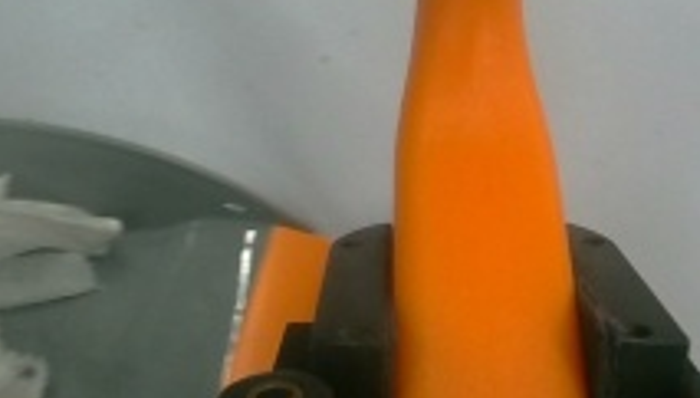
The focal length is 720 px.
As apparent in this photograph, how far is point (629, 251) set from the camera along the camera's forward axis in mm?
159

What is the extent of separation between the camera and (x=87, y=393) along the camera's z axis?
15.0 cm

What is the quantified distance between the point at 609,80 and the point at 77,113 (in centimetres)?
13.9

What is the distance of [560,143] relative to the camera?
0.17 meters

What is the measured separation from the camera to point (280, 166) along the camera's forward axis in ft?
0.58

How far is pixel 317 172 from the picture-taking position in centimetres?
17.6

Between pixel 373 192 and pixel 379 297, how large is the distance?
88 mm

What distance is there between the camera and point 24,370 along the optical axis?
6.04 inches

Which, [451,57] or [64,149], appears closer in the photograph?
[451,57]

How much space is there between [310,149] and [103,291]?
59 millimetres

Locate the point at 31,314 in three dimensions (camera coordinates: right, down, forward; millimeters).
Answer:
(-72, 26, 166)

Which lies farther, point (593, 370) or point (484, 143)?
point (484, 143)

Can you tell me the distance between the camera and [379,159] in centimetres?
17.7

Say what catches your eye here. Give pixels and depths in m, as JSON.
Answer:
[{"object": "orange brush handle", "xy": [481, 343], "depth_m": 0.081}]

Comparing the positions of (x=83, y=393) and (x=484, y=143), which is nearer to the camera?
(x=484, y=143)

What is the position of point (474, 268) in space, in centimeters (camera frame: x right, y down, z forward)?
(1.6, 0.9, 8.7)

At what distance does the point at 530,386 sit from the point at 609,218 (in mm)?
97

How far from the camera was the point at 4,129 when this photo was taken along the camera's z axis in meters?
0.18
